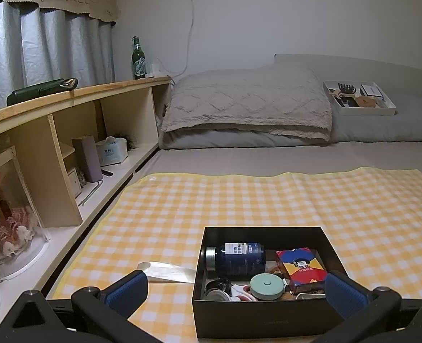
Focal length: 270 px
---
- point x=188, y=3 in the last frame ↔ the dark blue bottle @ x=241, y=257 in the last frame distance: 56 in
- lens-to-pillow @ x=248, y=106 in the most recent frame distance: 43 in
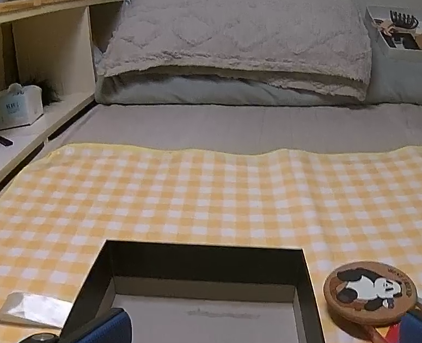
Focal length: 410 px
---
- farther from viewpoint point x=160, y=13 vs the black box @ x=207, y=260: point x=160, y=13
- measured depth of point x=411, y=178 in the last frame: 26 in
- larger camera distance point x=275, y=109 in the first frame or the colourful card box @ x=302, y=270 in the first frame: point x=275, y=109 in the first frame
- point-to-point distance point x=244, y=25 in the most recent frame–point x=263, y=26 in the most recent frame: 2 in
